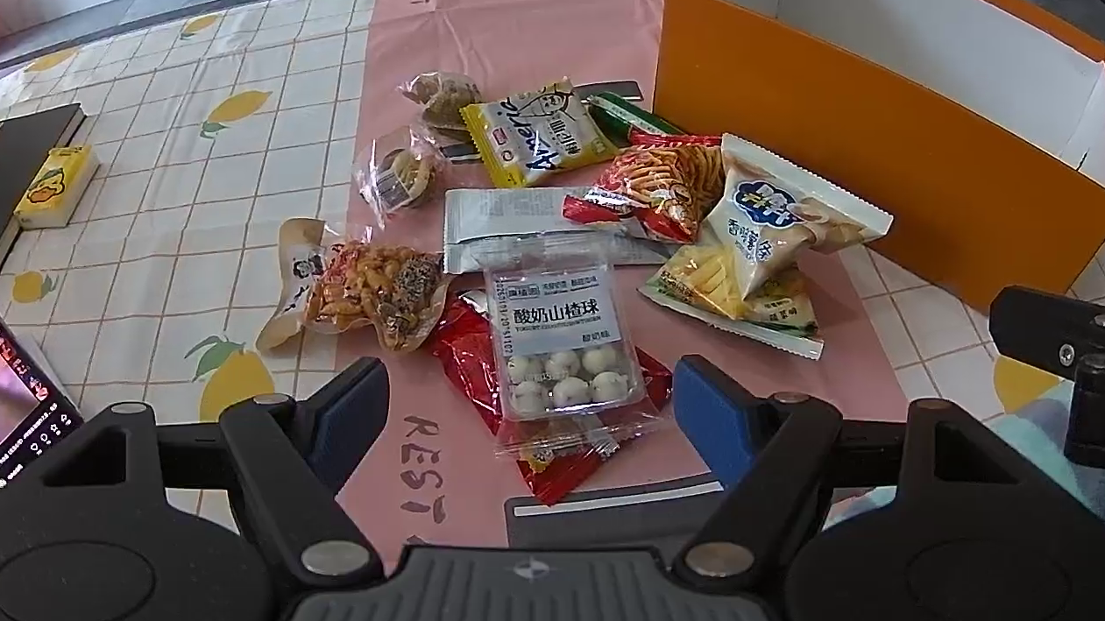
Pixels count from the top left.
Q: If a cloth were dragged sideways across the view toward the right, which would be the final one it met, the yellow packet near (534, 136) or the phone near (18, 400)?
A. the yellow packet
B. the phone
A: A
Q: From the camera's view, which of the two is not the rightmost: the yellow packet near (534, 136) or the phone near (18, 400)?
A. the yellow packet
B. the phone
A: B
Q: Suppose a sound pulse were emitted from the camera. Which would it hit sooner, the yellow packet near (534, 136) or the phone near (18, 400)?
A. the phone
B. the yellow packet
A: A
Q: If you slide a sheet of paper down over the printed photo from its top edge, which of the yellow packet near (534, 136) or the phone near (18, 400) gets hidden first?
A. the yellow packet
B. the phone
A: A
Q: If the photo is rotated 90 degrees clockwise, which ends up farther right: the yellow packet near (534, 136) or the phone near (18, 400)?
A. the yellow packet
B. the phone
A: A
